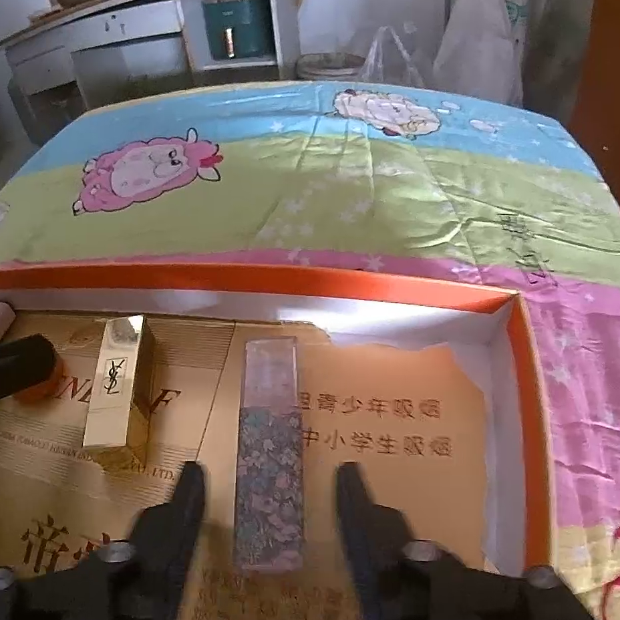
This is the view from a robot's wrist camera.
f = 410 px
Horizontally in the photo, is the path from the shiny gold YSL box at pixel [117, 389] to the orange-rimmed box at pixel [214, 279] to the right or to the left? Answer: right
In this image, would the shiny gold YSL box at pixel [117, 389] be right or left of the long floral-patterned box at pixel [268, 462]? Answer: left
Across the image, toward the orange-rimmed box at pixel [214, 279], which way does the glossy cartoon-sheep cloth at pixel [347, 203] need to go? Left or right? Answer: left
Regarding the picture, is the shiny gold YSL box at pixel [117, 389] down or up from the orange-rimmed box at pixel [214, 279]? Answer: down
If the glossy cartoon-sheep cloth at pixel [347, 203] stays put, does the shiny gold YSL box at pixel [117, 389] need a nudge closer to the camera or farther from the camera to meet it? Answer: farther
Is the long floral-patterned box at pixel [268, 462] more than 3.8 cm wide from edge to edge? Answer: no
